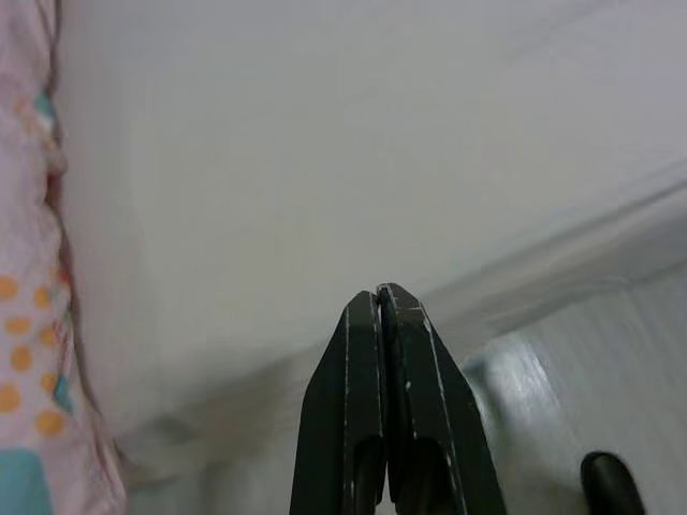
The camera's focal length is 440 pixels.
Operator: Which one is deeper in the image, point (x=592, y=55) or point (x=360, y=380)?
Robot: point (x=592, y=55)
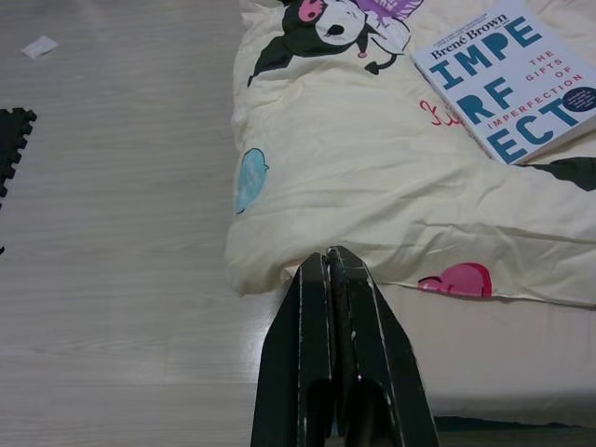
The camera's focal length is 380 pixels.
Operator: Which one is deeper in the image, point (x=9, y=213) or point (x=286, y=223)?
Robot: point (x=9, y=213)
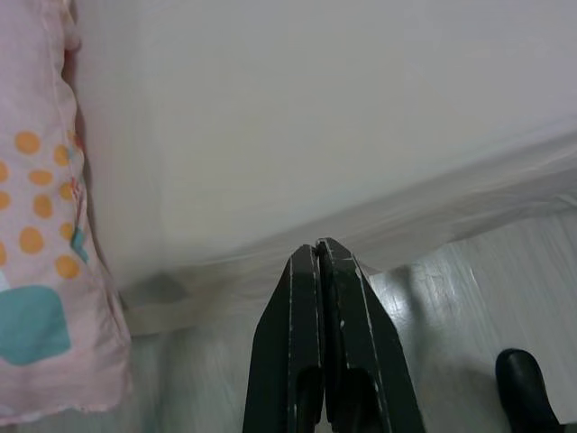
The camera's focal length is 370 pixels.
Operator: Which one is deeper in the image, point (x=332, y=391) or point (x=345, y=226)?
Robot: point (x=345, y=226)
